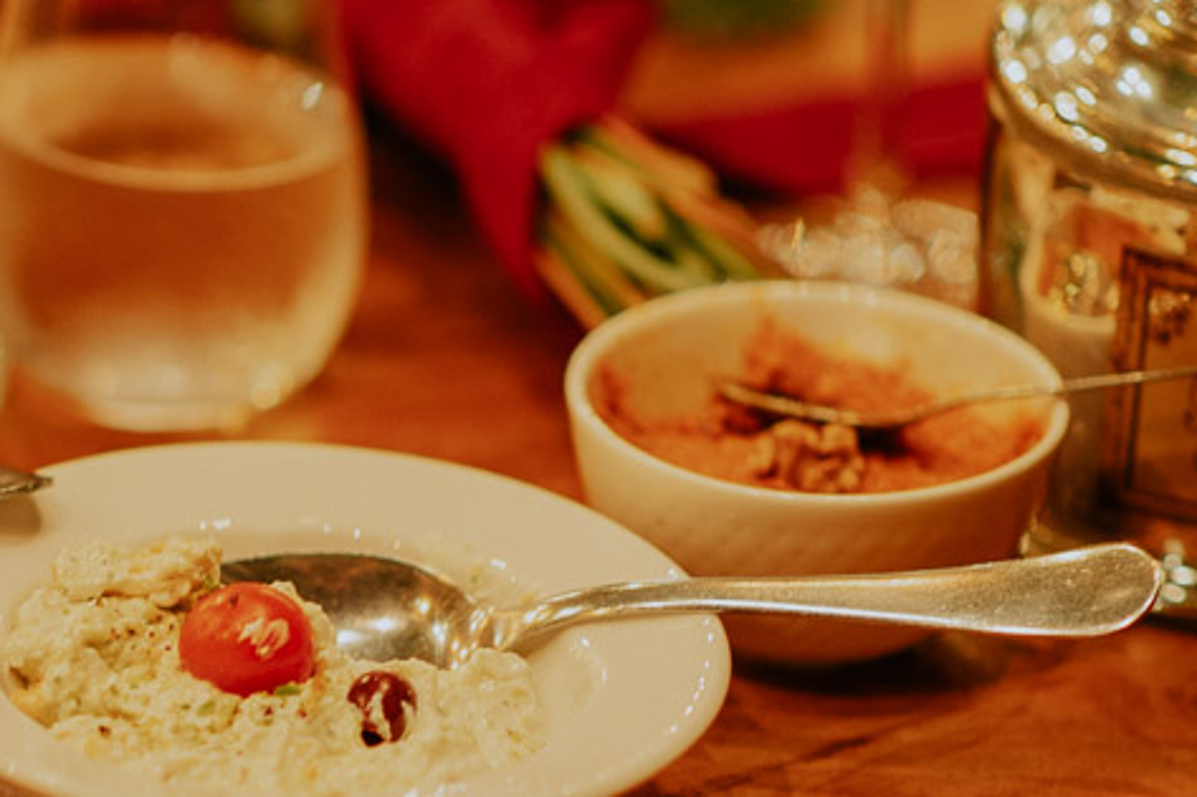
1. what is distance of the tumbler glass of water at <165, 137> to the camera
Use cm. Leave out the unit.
86.4
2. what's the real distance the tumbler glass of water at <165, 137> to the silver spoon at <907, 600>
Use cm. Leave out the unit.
20.8
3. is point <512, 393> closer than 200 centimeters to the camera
yes
